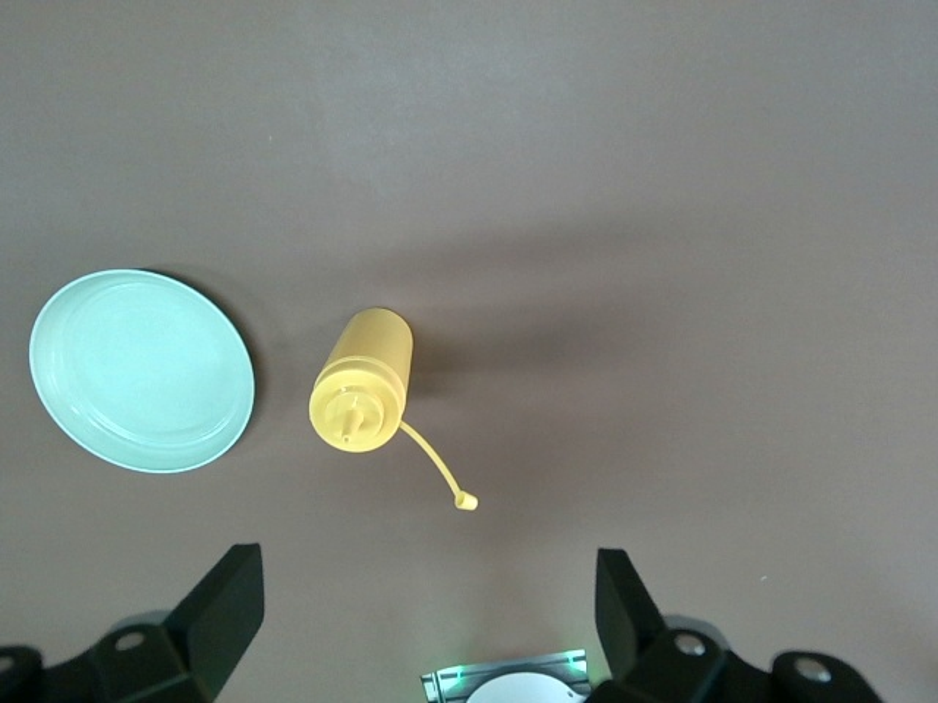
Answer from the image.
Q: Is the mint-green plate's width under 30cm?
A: yes
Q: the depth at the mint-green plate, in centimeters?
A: 52.9cm
